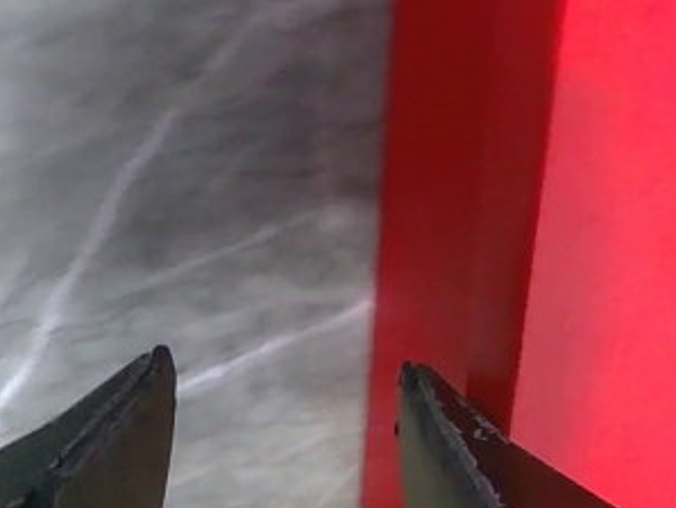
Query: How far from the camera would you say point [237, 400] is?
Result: 19.7 cm
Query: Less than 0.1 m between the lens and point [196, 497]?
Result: no
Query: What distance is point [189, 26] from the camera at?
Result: 14.5 cm
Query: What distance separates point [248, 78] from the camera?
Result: 15.4 cm
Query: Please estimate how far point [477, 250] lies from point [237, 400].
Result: 7.1 cm
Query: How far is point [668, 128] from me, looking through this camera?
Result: 17.6 cm
